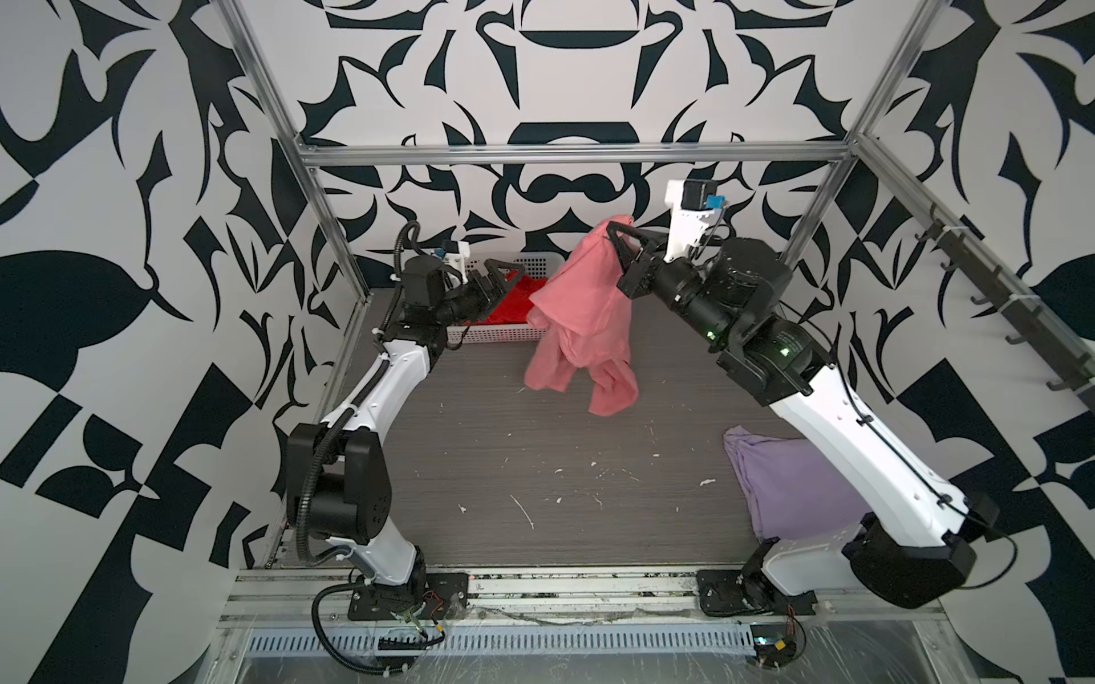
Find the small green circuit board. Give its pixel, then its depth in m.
(773, 642), 0.719 m
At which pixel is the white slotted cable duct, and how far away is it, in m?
(657, 636), 0.715 m
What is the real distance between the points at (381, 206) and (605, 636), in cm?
102.9
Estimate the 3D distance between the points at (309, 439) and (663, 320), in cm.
94.6
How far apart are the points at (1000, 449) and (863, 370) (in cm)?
29.3
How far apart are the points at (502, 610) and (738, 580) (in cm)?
41.6
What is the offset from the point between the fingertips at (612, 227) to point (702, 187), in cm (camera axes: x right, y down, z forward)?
7.9, -1.4, -11.5
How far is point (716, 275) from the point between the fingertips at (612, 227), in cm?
18.1
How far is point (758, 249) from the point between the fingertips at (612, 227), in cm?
20.4
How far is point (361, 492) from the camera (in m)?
0.45
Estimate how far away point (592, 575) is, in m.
0.79
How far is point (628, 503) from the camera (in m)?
0.86
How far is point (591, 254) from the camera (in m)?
0.60
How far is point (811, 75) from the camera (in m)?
0.85
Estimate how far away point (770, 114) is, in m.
0.91
